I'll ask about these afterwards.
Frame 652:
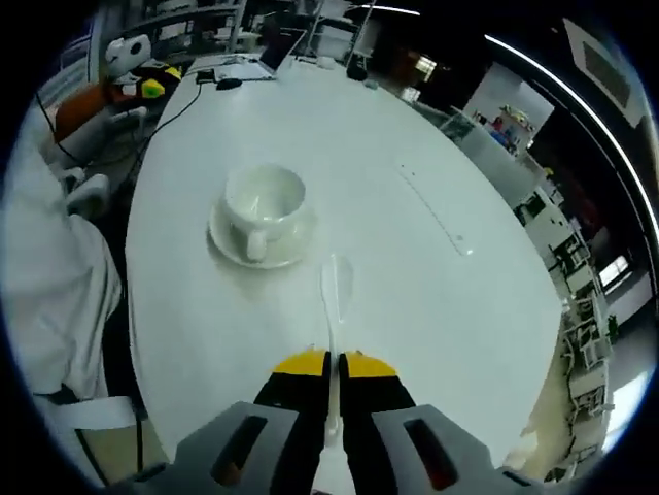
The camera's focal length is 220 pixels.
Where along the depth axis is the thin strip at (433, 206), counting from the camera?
Approximately 0.453 metres.
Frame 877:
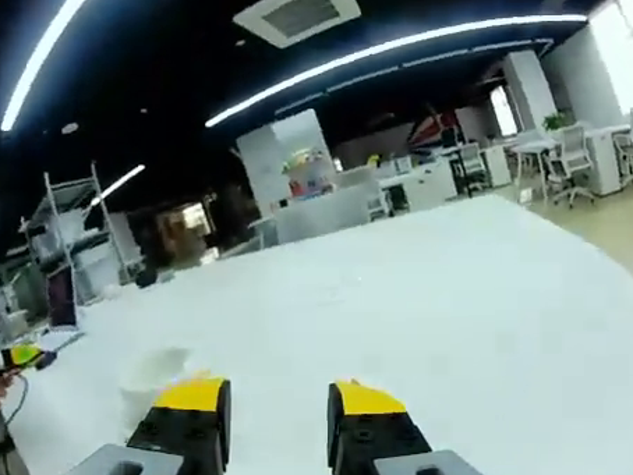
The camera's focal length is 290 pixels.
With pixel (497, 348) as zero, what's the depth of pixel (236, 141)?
Pixel (236, 141) is 5.449 metres farther back.
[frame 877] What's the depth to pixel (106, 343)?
Close to 0.603 metres.
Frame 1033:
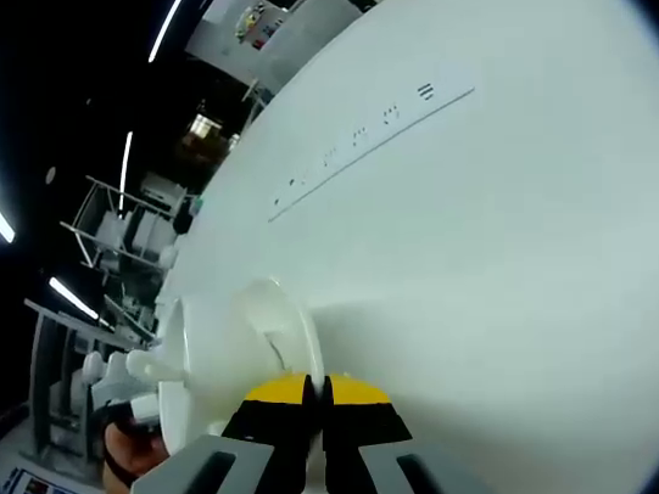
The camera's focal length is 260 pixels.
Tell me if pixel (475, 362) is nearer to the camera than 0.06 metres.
no
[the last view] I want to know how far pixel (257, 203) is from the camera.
Roughly 0.412 metres.
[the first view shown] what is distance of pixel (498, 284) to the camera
I'd estimate 0.393 metres.
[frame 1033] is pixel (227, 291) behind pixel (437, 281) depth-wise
yes
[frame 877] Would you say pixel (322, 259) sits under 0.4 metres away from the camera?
no
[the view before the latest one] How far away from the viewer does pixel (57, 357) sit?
Around 0.560 metres.
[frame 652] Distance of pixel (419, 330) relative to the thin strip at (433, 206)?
Around 0.293 metres, point to point.
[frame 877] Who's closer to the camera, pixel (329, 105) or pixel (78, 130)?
Pixel (78, 130), I think.
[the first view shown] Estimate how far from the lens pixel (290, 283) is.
It's 0.261 metres away.
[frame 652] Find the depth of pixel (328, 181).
I'd say 0.385 metres.
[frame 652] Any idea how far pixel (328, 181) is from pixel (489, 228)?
About 0.478 metres, straight-line.
